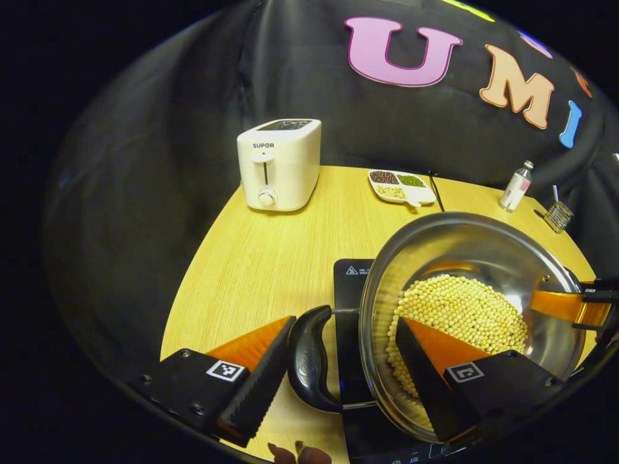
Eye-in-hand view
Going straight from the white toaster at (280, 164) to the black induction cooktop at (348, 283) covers 225mm.
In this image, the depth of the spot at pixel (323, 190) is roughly 451mm.
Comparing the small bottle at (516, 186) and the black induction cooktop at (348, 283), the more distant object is the small bottle.
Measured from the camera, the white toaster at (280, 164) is 308mm away.
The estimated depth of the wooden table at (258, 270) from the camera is 282mm.
